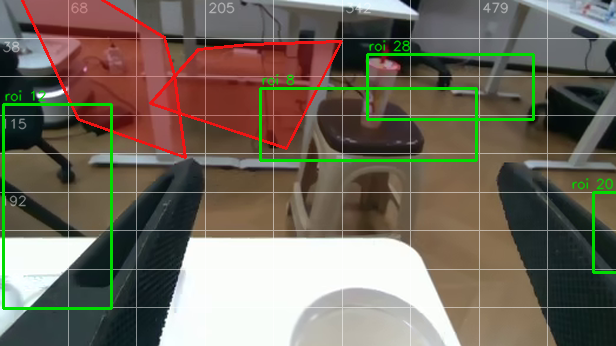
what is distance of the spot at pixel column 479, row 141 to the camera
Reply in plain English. About 211 cm from the camera.
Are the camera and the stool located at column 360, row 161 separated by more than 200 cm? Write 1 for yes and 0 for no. 0
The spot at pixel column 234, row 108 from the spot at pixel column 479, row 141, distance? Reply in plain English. approx 137 cm
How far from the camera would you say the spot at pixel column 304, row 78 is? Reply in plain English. 256 cm or so.
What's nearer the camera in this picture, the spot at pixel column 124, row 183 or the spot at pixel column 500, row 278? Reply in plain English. That's the spot at pixel column 500, row 278.
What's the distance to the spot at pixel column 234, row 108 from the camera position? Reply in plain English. Roughly 213 cm from the viewpoint.
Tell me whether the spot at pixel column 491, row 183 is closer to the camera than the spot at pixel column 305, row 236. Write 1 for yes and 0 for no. 0
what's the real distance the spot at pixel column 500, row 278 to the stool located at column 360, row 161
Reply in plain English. It comes to 70 cm.
